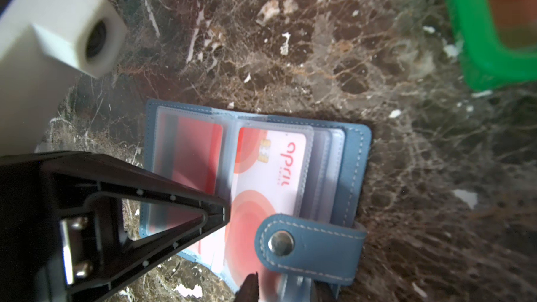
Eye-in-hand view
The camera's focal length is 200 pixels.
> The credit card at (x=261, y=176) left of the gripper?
yep
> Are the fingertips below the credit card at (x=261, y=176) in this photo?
yep
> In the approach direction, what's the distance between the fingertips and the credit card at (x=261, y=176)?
3.9 centimeters
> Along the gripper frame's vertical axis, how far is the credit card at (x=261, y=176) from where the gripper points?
3.3 centimeters up
